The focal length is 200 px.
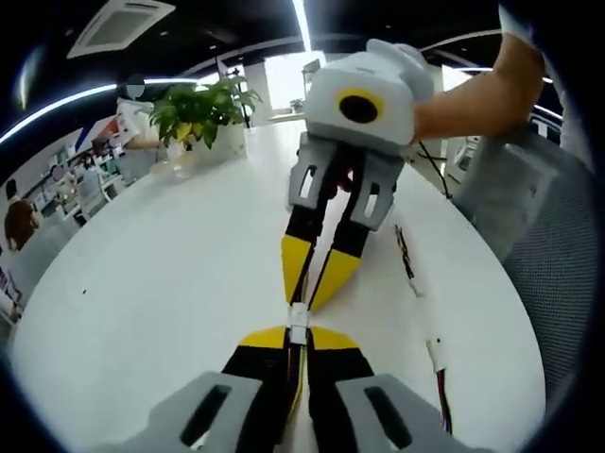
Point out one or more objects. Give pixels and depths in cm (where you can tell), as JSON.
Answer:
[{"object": "grey mesh chair", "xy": [558, 255]}, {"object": "potted green plant", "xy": [200, 111], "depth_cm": 46.3}, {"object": "round white table", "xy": [151, 283], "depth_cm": 18.7}]

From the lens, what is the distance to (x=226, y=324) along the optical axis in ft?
0.472

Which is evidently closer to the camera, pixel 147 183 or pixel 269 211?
pixel 269 211

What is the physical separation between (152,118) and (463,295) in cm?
81.0

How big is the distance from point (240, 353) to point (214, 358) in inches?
2.93

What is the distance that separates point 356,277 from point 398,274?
0.040m

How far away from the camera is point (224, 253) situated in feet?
0.718

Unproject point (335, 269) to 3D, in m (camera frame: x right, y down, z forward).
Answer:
(0.024, 0.024, 0.135)

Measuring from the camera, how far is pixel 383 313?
136mm

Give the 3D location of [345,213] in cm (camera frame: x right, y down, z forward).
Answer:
(3.3, -1.6, 14.5)

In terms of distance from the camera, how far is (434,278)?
0.151m

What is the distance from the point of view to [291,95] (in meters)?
4.232

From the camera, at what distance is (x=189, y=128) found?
1.441 feet

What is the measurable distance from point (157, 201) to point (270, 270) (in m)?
0.432

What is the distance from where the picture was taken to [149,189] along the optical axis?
556mm

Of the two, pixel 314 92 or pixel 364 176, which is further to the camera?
pixel 364 176

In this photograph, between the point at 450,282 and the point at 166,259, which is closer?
the point at 450,282

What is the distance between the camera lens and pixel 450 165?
207.9 cm
